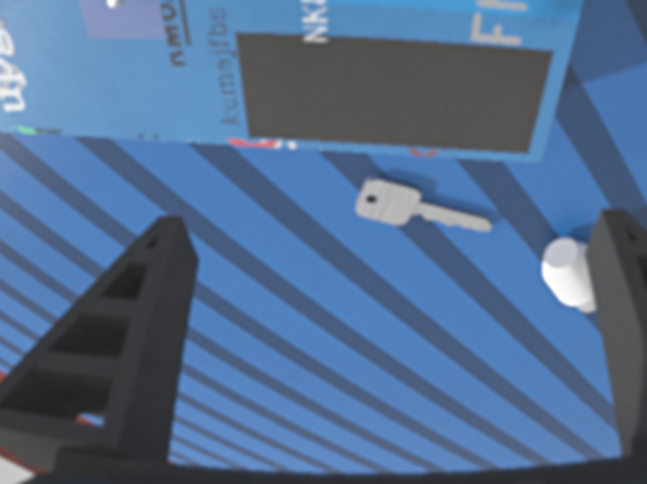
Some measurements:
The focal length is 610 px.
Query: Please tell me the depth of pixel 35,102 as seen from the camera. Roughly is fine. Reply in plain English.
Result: Pixel 35,102 appears at a camera distance of 15 cm.
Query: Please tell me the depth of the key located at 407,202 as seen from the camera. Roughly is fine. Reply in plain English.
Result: The key located at 407,202 appears at a camera distance of 20 cm.
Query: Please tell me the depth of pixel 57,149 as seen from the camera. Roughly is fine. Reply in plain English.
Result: Pixel 57,149 appears at a camera distance of 20 cm.
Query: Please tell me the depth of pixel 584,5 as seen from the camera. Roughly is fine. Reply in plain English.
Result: Pixel 584,5 appears at a camera distance of 14 cm.
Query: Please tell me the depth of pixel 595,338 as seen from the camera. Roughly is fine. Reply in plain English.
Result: Pixel 595,338 appears at a camera distance of 26 cm.
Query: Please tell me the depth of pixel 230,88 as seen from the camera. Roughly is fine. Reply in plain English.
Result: Pixel 230,88 appears at a camera distance of 14 cm.
